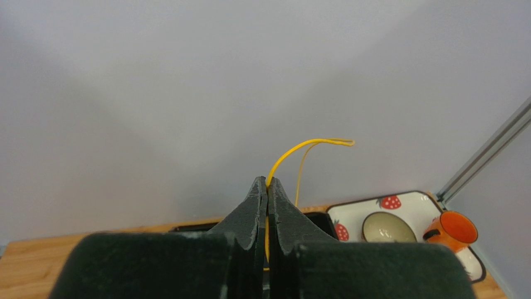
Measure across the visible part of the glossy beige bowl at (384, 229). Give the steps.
Physical size ≈ 11.8 cm
Edges: (362, 227), (409, 227)
Apparent size = 409 - 362 = 47 px
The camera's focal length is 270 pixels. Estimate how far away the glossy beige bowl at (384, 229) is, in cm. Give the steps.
Depth = focal length × physical size / apparent size = 270 × 11.8 / 47 = 67.8 cm
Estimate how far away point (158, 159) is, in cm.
49.8
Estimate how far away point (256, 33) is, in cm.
37.0
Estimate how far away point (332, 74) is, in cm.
44.3
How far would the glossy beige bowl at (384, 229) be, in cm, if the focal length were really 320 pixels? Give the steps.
Depth = focal length × physical size / apparent size = 320 × 11.8 / 47 = 80.3 cm
